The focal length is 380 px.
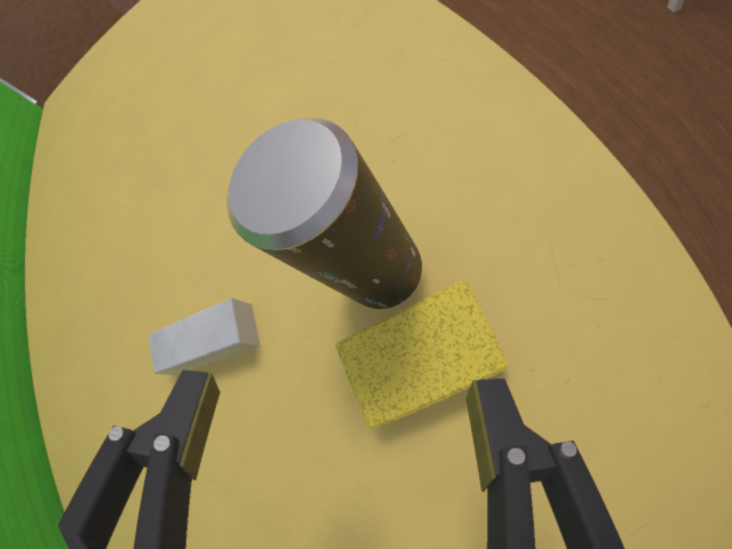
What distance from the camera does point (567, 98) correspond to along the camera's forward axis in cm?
109.1

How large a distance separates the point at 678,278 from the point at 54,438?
0.635 metres

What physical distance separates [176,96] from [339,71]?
0.219 meters

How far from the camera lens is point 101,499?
0.067 meters

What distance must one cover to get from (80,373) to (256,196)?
0.370 m

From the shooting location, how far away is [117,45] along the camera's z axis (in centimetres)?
52.3

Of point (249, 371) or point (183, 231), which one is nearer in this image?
point (249, 371)

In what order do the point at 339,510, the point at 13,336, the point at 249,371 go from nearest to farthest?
the point at 339,510 < the point at 249,371 < the point at 13,336

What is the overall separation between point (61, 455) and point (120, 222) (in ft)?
0.969

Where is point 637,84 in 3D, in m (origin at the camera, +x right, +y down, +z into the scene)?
(0.993, -0.696, 1.017)

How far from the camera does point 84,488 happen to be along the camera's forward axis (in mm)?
66

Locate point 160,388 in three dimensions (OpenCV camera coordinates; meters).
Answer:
(-0.177, 0.098, 0.285)

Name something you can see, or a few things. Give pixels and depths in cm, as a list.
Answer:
- block [205, 337]: 24.9 cm
- can [323, 213]: 11.8 cm
- sponge [420, 355]: 20.3 cm

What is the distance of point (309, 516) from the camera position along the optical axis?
222 mm

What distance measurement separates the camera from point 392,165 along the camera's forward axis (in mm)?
267

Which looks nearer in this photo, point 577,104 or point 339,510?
point 339,510

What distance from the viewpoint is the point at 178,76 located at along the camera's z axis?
0.396 metres

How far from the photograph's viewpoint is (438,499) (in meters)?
0.202
